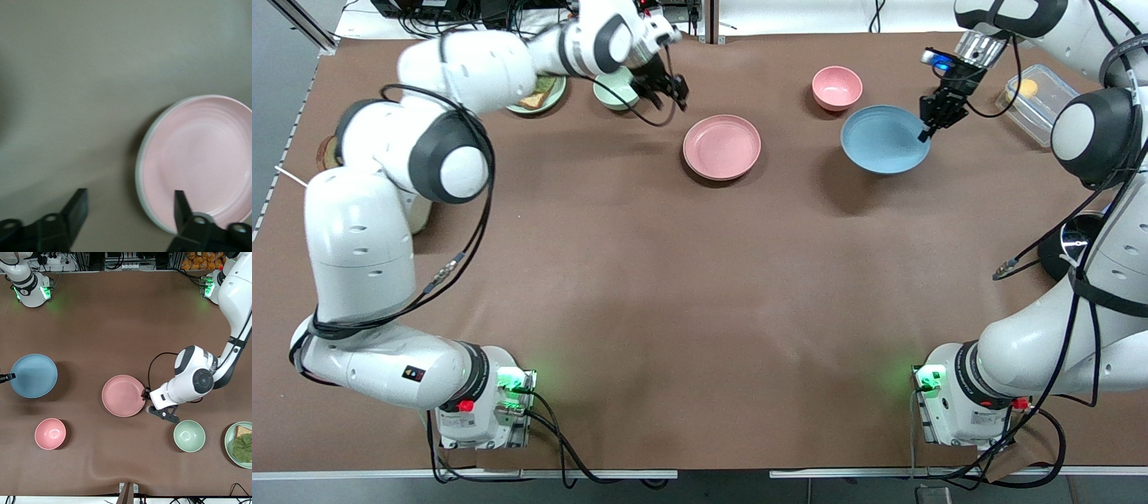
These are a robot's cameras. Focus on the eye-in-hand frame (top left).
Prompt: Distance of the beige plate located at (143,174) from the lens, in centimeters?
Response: 25.0 cm

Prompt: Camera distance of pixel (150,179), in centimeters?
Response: 25.7 cm

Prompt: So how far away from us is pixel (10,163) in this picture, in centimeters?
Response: 23.6 cm

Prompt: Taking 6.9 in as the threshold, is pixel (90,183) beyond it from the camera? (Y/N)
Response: Y

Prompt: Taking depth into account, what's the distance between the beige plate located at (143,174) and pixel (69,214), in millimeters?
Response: 139 mm

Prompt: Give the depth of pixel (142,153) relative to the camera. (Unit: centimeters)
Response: 24.1 cm

